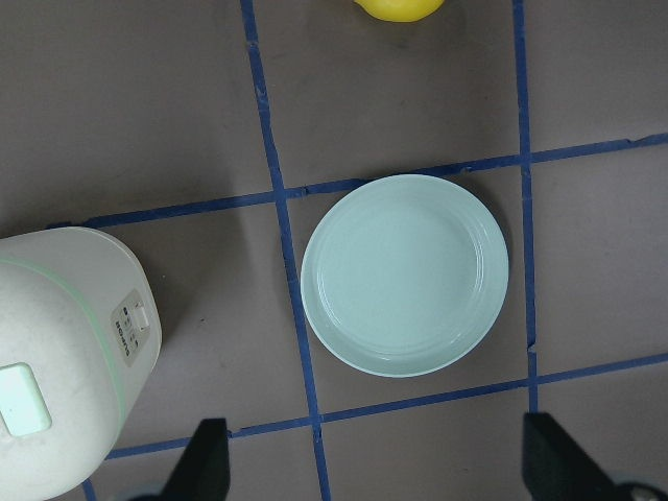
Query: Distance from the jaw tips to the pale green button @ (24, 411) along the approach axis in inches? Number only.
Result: 4.8
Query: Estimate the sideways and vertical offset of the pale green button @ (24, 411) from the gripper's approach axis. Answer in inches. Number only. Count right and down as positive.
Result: [-7.8, 1.9]
